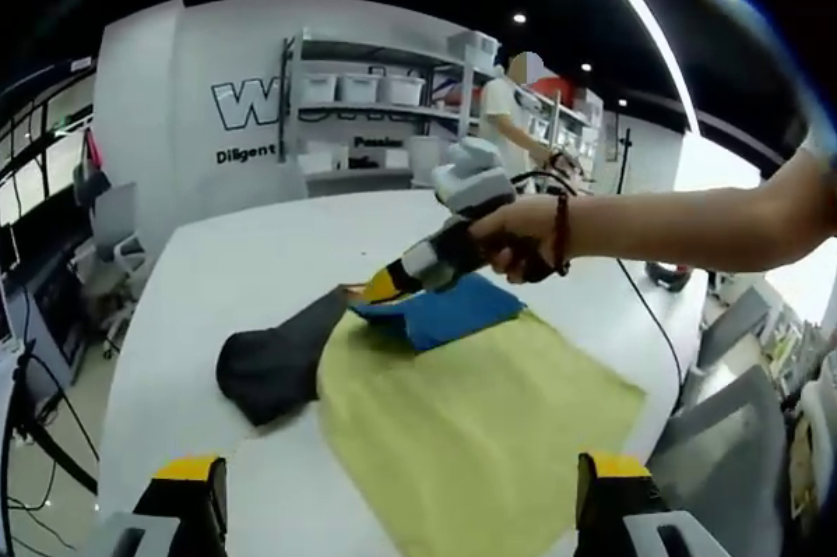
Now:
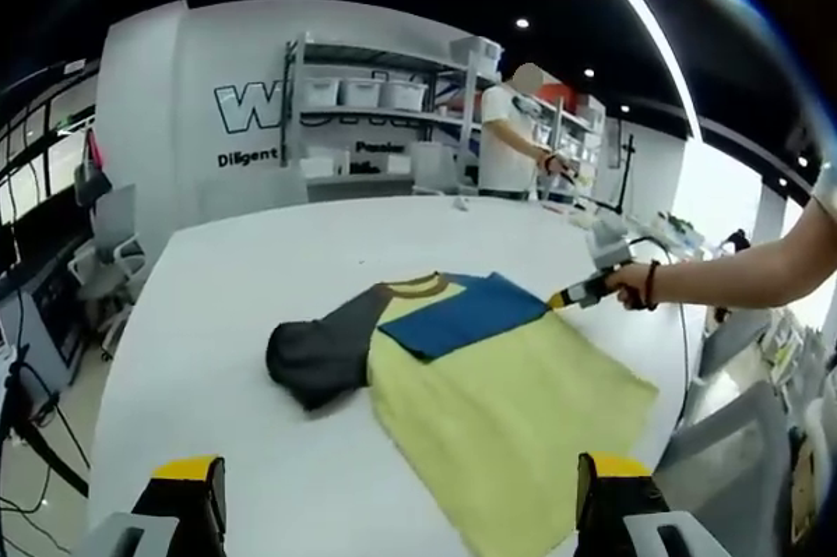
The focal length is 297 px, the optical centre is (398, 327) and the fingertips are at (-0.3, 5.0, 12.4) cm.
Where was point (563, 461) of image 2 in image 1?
[539, 475]
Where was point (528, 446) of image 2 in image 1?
[501, 456]
